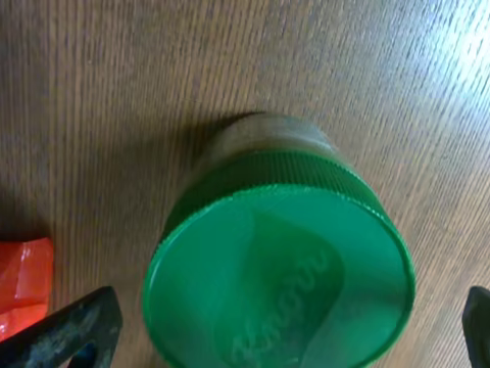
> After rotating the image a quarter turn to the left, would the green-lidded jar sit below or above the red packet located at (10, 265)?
above
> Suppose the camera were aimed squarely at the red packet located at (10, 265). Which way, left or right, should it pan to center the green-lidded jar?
right
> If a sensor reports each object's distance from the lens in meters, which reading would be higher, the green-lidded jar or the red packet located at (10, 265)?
the red packet
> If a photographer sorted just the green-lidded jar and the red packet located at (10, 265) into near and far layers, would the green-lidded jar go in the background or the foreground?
the foreground
